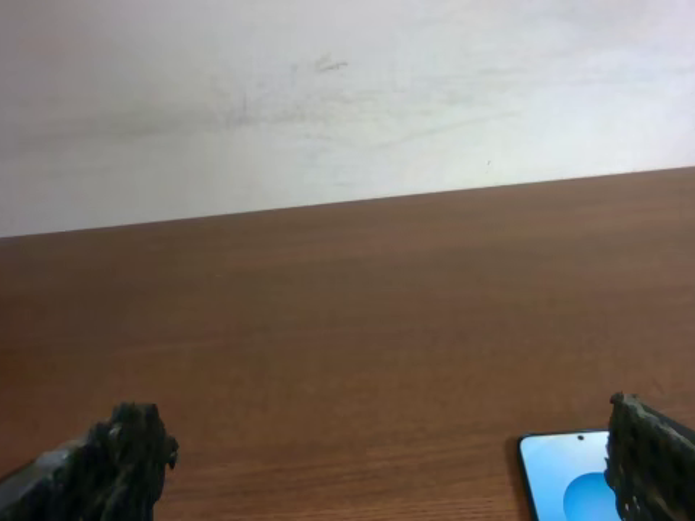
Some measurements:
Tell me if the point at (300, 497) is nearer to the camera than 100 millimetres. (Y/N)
N.
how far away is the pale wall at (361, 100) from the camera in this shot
Roughly 558 millimetres.
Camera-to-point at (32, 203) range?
Estimated at 645 millimetres.
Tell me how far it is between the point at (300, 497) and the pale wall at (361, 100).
Approximately 437 millimetres.
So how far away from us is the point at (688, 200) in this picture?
Close to 499 millimetres.
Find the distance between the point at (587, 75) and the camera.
Its depth is about 527 millimetres.
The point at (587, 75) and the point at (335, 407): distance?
Around 476 millimetres.
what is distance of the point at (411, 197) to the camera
609 millimetres.
